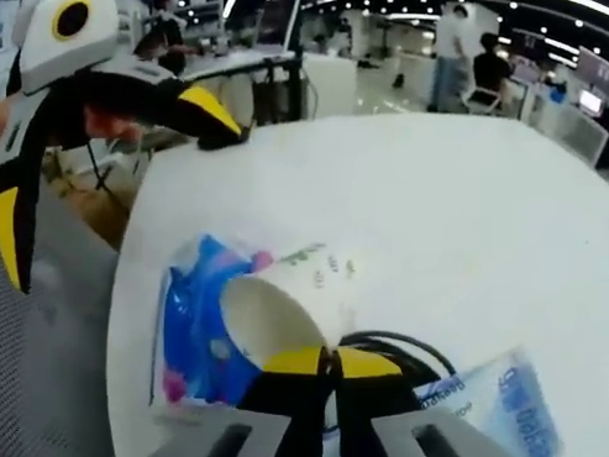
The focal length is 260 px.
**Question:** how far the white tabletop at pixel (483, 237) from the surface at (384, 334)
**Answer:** 7.3 inches

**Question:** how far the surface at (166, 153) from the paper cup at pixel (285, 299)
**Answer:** 18.1 inches

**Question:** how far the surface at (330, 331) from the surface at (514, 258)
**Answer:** 9.5 inches

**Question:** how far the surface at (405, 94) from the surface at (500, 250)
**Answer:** 179.3 inches

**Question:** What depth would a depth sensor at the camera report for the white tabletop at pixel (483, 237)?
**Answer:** 9.8 inches

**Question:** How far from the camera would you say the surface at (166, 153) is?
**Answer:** 17.8 inches

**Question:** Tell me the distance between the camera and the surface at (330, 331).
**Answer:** 4.7 inches

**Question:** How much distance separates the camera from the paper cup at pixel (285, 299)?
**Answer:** 4.8 inches

